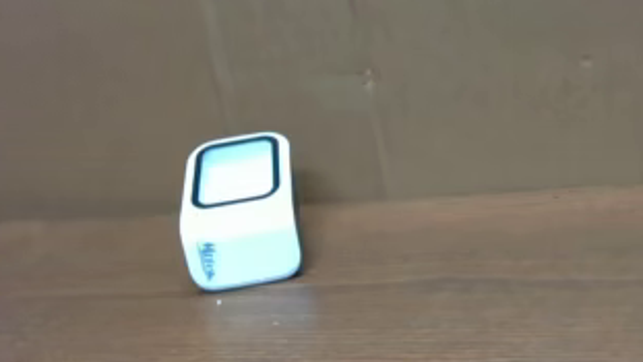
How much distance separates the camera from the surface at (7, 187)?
About 78.8 cm
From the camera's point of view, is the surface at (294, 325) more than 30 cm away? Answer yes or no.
Yes
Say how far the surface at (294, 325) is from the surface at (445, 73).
About 26.2 cm
